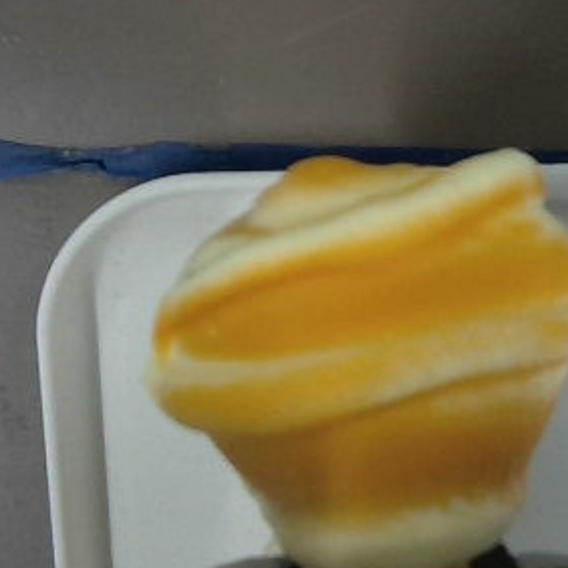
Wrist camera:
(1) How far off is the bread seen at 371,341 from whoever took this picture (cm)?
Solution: 12 cm.
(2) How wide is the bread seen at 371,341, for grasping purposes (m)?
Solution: 0.06 m.
